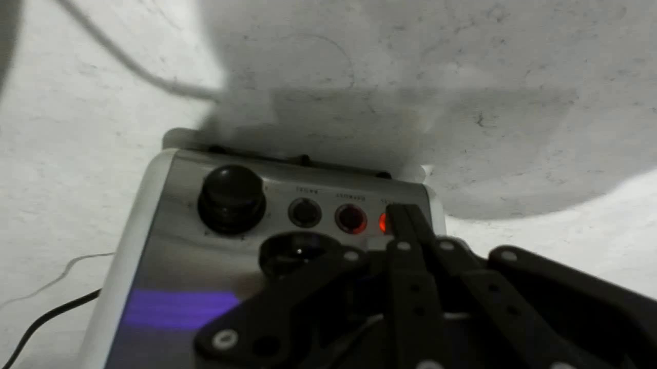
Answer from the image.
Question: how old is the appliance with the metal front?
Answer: Can't tell its age from a photo.

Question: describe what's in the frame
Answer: A toaster-like appliance with a silver front and pale sides sits on a light, marbled surface, with black knobs and a row of small round buttons, some glowing red. A black gripper reaches in from the bottom and covers part of the panel. There's a purple reflection on the metal, a dark cord at the left and shadows on the surface behind.

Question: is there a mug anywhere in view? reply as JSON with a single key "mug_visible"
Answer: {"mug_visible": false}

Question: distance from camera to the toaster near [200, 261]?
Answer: 6.1 inches

